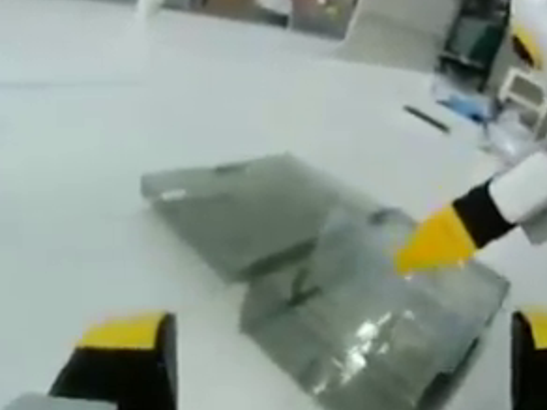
**Question:** Farther one, point (x=280, y=221) or point (x=497, y=27)? Tell me briefly.
**Answer:** point (x=497, y=27)

**Question:** I'd like to know the distance between point (x=338, y=79) and point (x=120, y=197). Tell me briefly.
**Answer:** approx 71.0 centimeters

**Question:** Say whether point (x=484, y=34) sits closer to the lens than point (x=126, y=137) does. Reply YES or NO.
**Answer:** NO

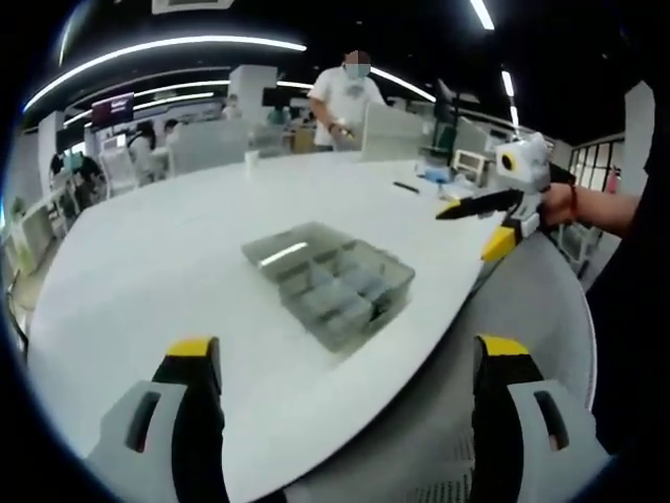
**Question:** Farther one, point (x=203, y=310) or point (x=215, y=143)? Tell me briefly.
**Answer:** point (x=215, y=143)

**Question:** I'd like to know the distance between point (x=245, y=123) and point (x=417, y=278). Tell me briefly.
**Answer:** approx 133.3 centimeters

**Question:** Say whether point (x=285, y=189) sits closer to the lens than point (x=417, y=278) does. Reply YES or NO.
**Answer:** NO

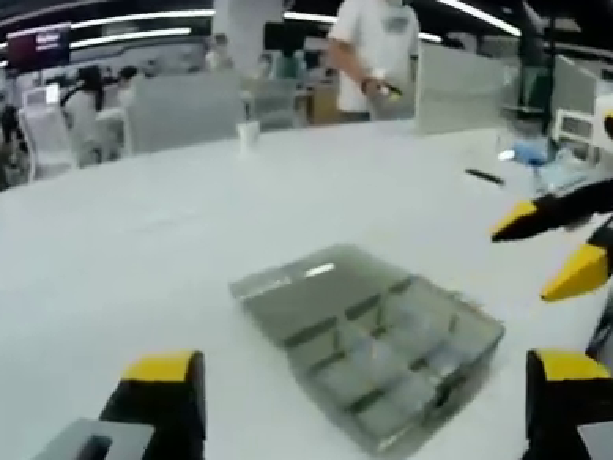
**Question:** Farther one, point (x=568, y=33) or point (x=544, y=309)? Tell me briefly.
**Answer:** point (x=568, y=33)

**Question:** I'd like to know the distance between point (x=375, y=386) and point (x=544, y=309). Tell me briefly.
**Answer:** approx 24.0 centimeters

**Question:** Say whether point (x=375, y=386) sits closer to the lens than point (x=369, y=104) does. Reply YES or NO.
**Answer:** YES

